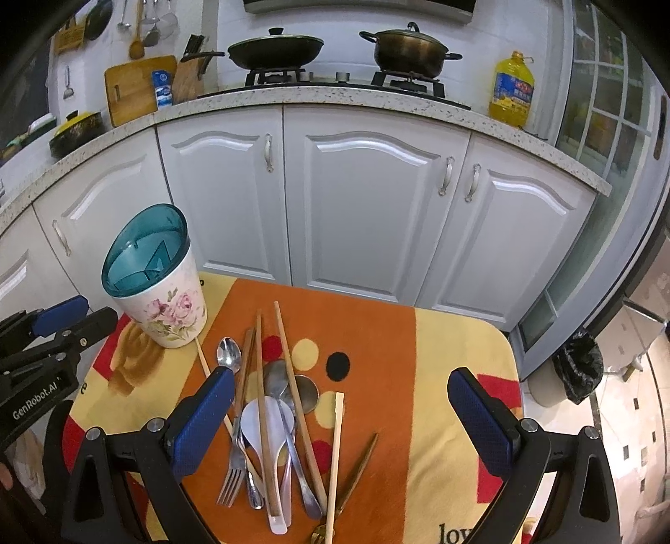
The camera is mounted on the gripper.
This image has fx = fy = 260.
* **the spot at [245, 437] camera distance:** 22 cm.
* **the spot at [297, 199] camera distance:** 68 cm.
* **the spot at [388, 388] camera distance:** 27 cm.
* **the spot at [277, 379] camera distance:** 26 cm.
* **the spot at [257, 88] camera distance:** 44 cm.
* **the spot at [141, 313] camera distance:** 21 cm.
